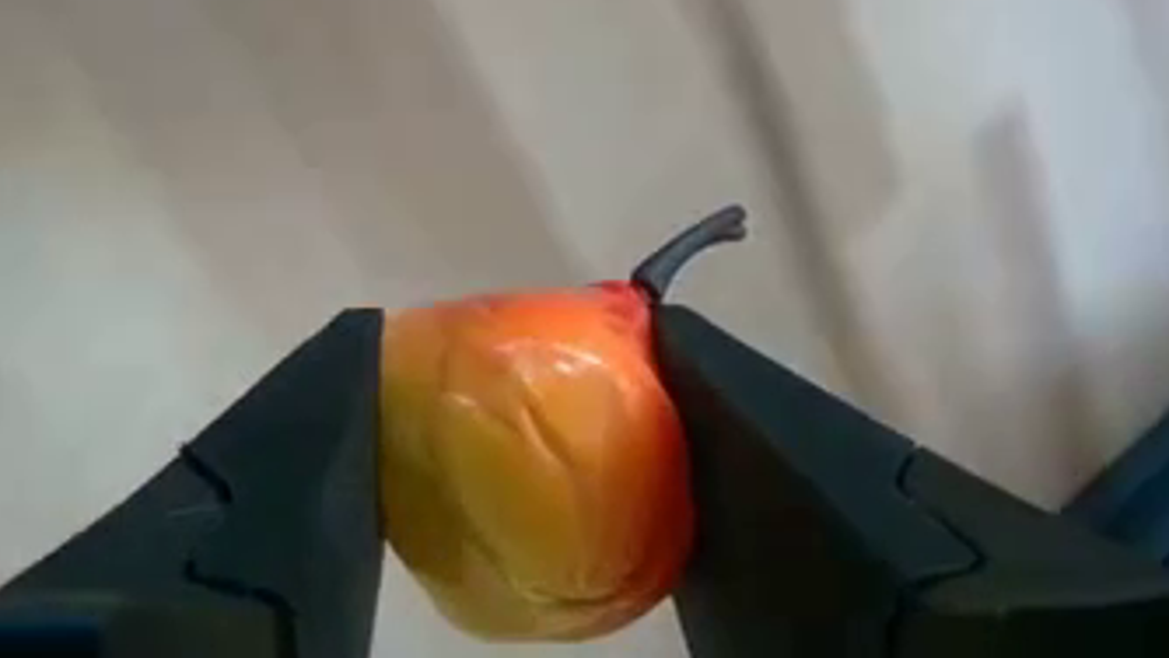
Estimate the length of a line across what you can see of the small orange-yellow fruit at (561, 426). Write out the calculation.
Physical span ≈ 2.8 cm
Edge pixels: (561, 292), (561, 642)
Span in the image = 642 − 292 = 350 px
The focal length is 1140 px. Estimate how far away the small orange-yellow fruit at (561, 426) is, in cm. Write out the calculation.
Distance = focal length × physical span ÷ span in the image = 1140 × 2.8 ÷ 350 = 9.1 cm
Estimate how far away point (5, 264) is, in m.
0.14
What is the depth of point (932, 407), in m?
0.21
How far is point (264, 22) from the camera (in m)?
0.14
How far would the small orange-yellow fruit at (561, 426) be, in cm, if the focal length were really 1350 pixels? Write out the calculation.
Distance = focal length × physical span ÷ span in the image = 1350 × 2.8 ÷ 350 = 10.8 cm
